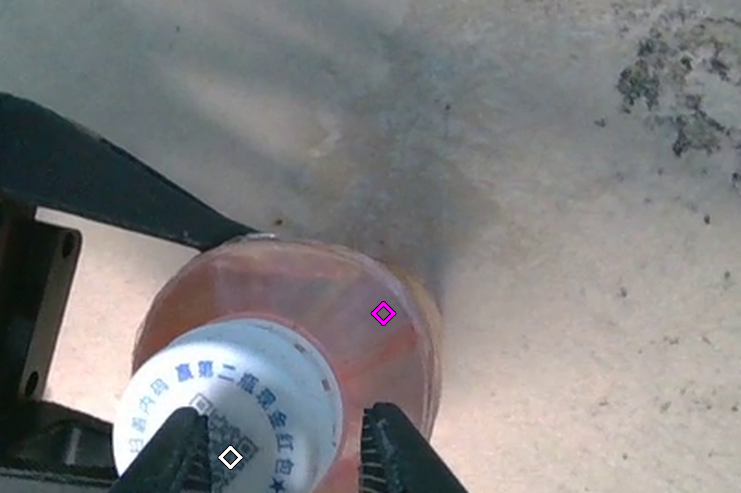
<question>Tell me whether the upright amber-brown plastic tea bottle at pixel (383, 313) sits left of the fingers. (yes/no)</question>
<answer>no</answer>
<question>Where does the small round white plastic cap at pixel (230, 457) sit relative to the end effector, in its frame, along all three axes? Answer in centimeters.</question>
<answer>left by 0.8 centimeters / down by 0.8 centimeters / forward by 0.5 centimeters</answer>
